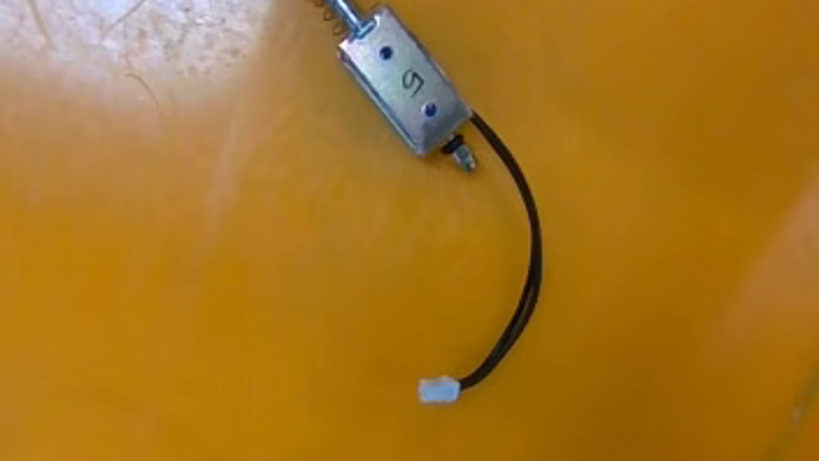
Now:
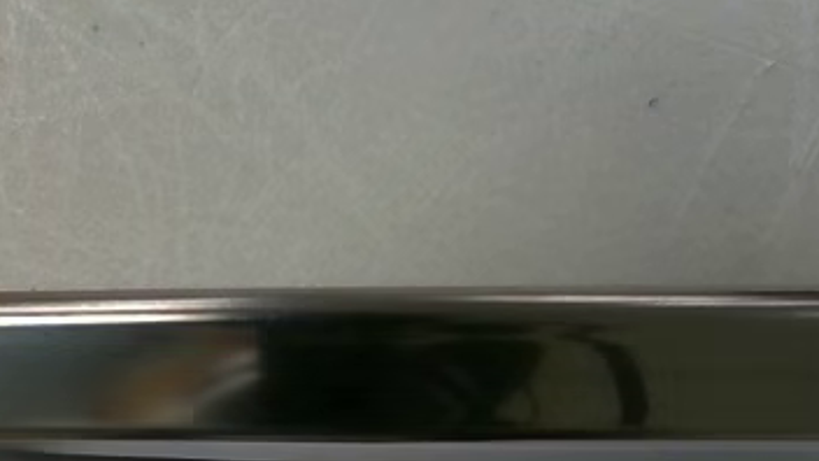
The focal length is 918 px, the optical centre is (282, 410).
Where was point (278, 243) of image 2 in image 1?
out of view
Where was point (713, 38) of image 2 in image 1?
out of view
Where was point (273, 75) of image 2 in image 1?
out of view
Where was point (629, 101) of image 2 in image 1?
out of view
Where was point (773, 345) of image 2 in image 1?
out of view
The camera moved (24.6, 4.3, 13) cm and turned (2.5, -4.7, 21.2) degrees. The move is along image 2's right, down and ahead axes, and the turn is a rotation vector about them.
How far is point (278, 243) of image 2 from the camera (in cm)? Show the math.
In image 1: out of view, so can't triangulate
Depth ≈ 10.0 cm
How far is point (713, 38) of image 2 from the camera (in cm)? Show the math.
In image 1: out of view, so can't triangulate
Depth ≈ 9.4 cm
